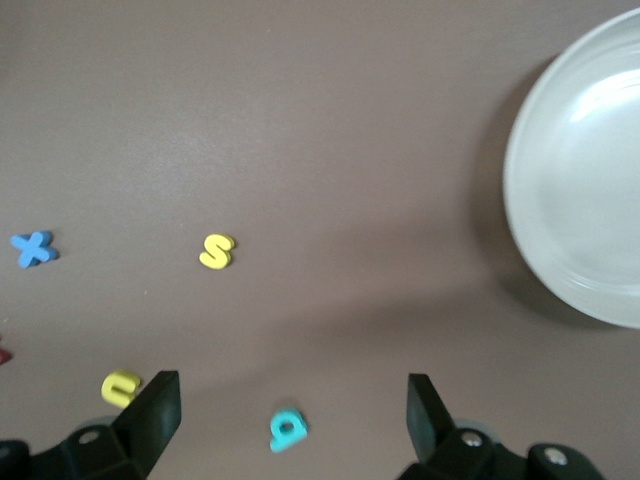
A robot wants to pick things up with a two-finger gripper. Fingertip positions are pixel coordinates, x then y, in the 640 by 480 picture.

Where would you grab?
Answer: [[11, 254], [66, 241]]

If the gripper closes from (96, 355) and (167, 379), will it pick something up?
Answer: No

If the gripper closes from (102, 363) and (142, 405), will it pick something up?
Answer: Yes

